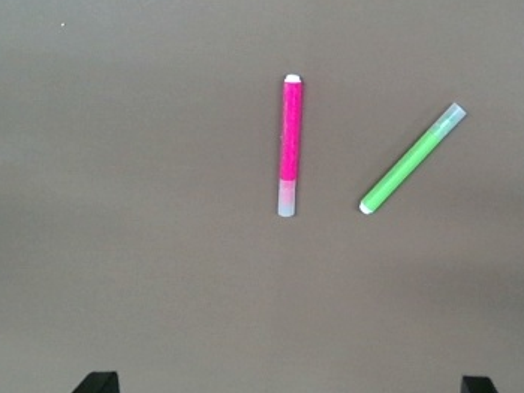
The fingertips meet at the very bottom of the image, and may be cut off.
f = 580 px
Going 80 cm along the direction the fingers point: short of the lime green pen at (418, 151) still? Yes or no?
no

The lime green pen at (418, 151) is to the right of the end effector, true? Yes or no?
yes

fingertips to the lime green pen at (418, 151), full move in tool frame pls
right by 9.1 cm, up by 4.3 cm, forward by 37.5 cm

